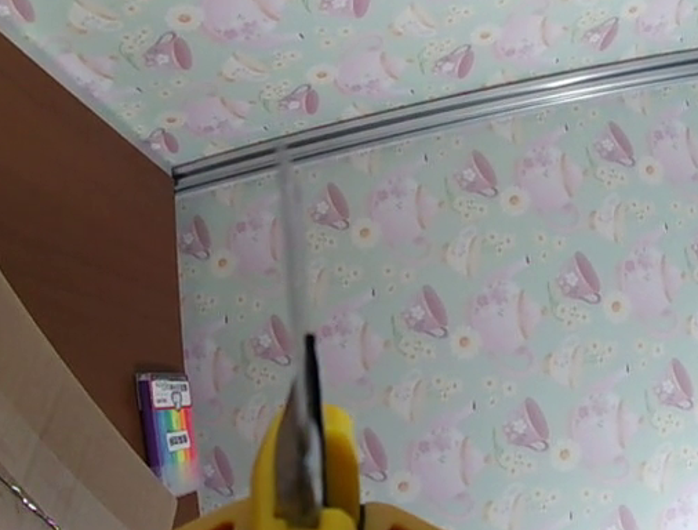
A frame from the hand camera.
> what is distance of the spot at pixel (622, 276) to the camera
Looks like 67.8 cm.
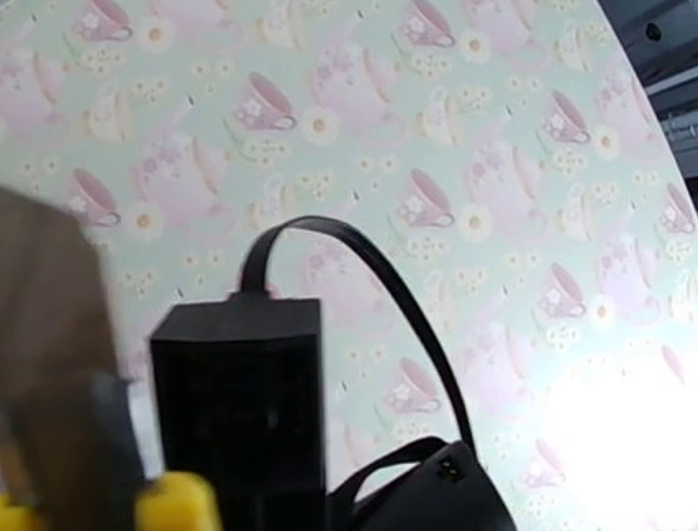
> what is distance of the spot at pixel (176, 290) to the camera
Looks like 66.2 cm.
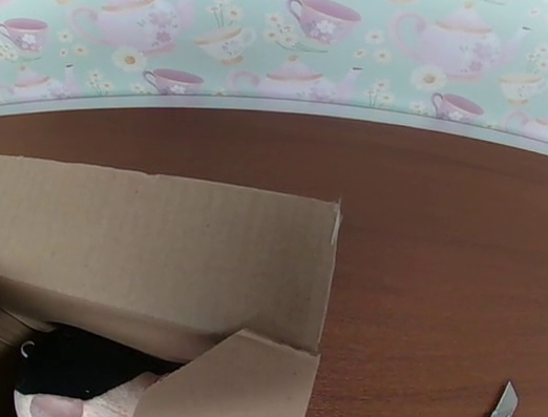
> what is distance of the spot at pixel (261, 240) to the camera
Looks like 19.9 cm.
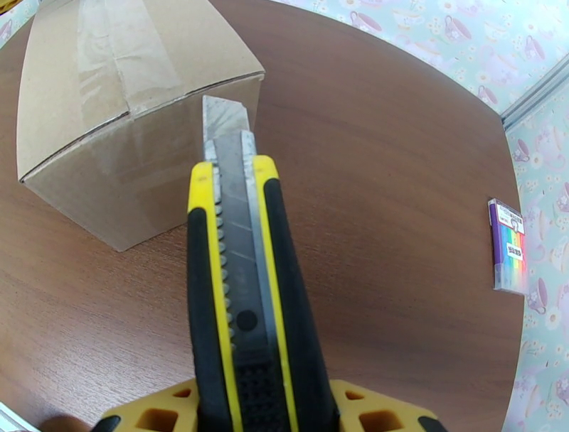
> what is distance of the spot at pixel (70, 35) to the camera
Looks like 11.6 cm.
